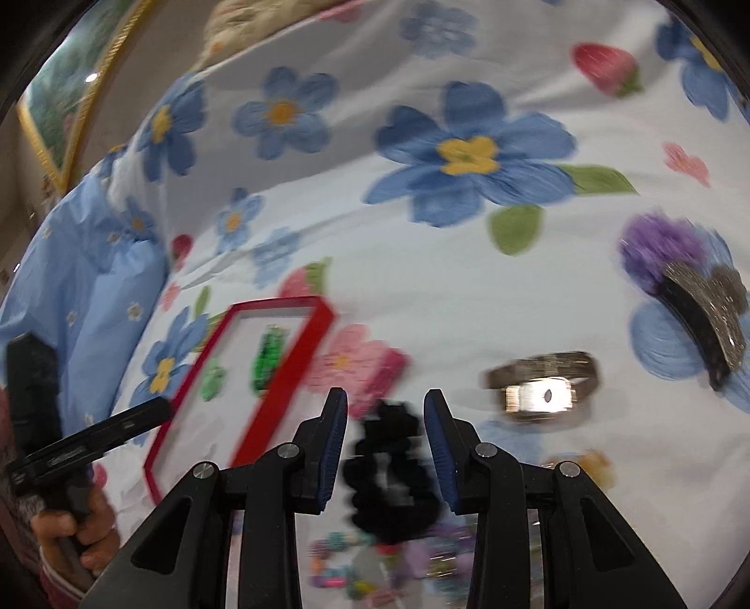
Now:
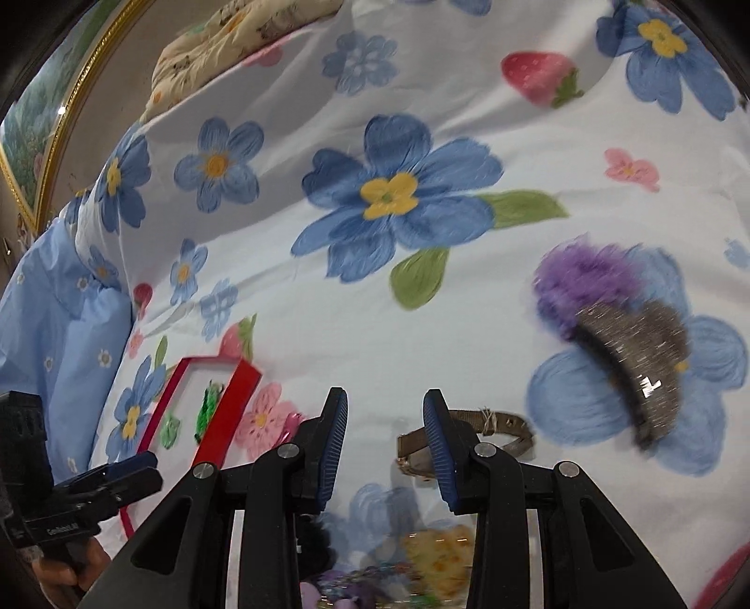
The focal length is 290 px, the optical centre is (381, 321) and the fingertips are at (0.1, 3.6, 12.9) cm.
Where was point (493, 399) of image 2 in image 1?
[600, 336]
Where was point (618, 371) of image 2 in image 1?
[692, 324]
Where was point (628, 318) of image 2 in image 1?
[702, 278]
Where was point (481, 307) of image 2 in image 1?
[577, 258]
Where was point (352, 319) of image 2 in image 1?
[449, 261]
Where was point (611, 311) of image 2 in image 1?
[688, 271]
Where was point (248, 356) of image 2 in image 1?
[320, 298]
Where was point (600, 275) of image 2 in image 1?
[676, 242]
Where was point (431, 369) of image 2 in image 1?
[537, 309]
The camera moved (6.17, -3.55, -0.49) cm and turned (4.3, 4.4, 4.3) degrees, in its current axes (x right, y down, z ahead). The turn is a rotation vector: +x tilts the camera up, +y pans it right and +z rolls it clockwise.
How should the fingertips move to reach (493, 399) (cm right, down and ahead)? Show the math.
Same point in image 1: (600, 336)
Lens distortion: too large to triangulate
Estimated depth ≈ 15.8 cm
Right of the camera ≈ 6.7 cm
Down from the camera ≈ 4.6 cm
Offset = (right, down, depth) − fingertips = (6.7, 4.6, 15.8) − (0.1, 3.6, 12.9) = (6.6, 1.0, 2.9) cm
If I closed now, would that point be between the fingertips? no
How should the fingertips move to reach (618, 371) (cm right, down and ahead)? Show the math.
Same point in image 1: (692, 324)
Lens distortion: too large to triangulate
Estimated depth ≈ 11.6 cm
Right of the camera ≈ 13.0 cm
Down from the camera ≈ 2.7 cm
Offset = (right, down, depth) − fingertips = (13.0, 2.7, 11.6) − (0.1, 3.6, 12.9) = (12.9, -0.9, -1.3) cm
If I closed now, would that point be between the fingertips? no
